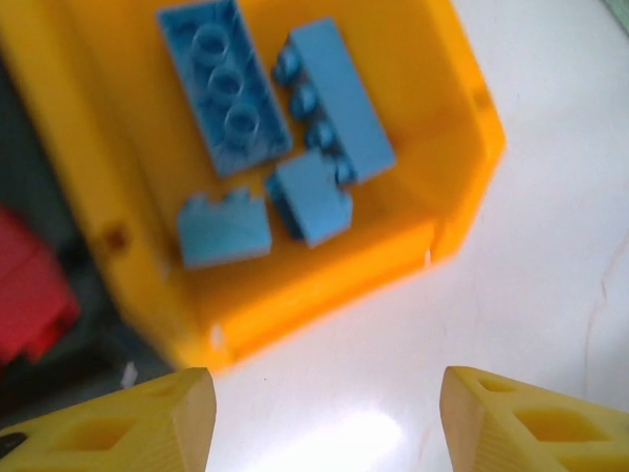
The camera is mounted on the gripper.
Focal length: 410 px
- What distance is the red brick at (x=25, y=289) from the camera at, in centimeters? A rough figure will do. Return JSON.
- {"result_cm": 13}
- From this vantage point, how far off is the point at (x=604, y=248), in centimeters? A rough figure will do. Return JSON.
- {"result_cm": 24}
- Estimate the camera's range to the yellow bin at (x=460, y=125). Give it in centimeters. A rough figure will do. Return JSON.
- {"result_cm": 13}
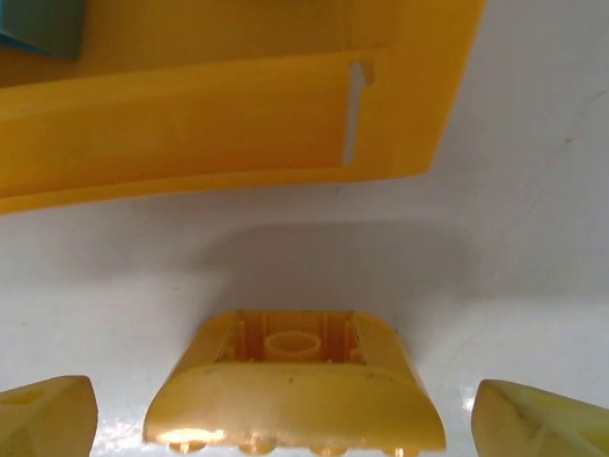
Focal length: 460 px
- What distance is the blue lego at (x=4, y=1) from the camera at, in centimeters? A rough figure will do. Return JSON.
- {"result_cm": 8}
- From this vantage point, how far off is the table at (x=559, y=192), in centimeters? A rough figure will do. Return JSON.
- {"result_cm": 11}
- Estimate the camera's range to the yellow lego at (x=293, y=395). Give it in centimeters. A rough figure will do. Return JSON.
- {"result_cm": 9}
